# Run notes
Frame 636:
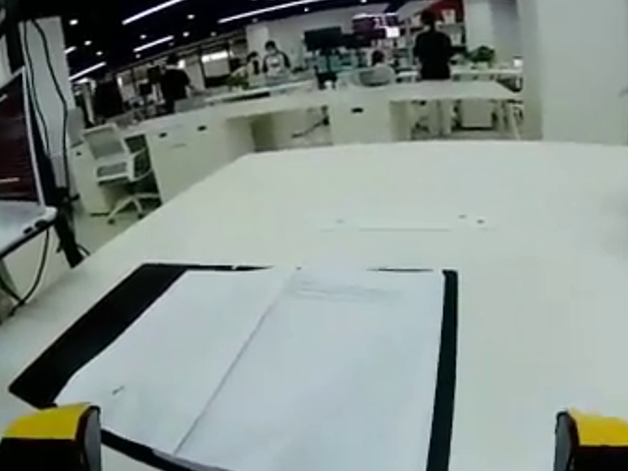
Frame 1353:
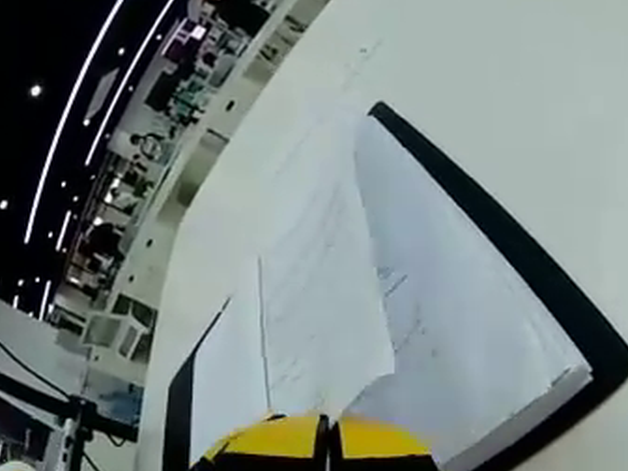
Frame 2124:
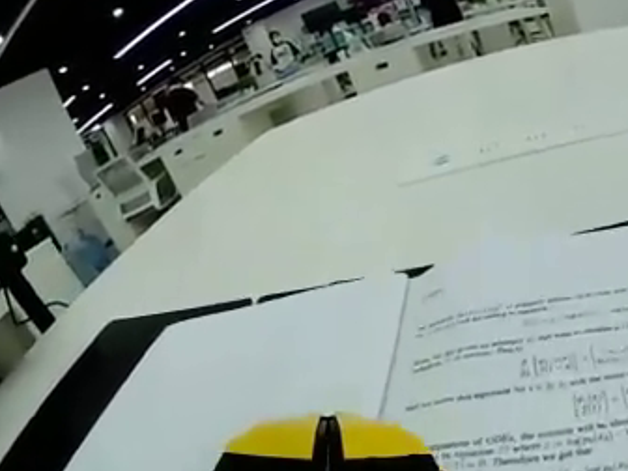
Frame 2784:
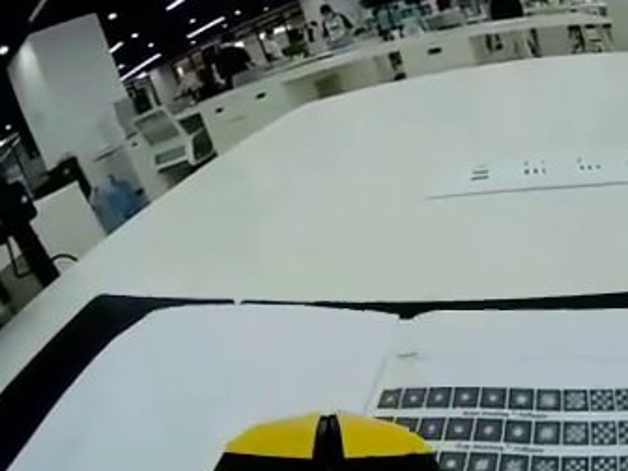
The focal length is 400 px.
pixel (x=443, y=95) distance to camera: 0.5 m.
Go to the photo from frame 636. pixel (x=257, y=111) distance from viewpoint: 2.7 m.
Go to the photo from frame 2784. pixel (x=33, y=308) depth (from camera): 0.4 m.
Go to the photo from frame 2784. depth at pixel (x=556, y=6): 3.4 m.
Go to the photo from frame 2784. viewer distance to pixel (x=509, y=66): 0.6 m.
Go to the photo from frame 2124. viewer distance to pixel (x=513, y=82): 0.5 m.
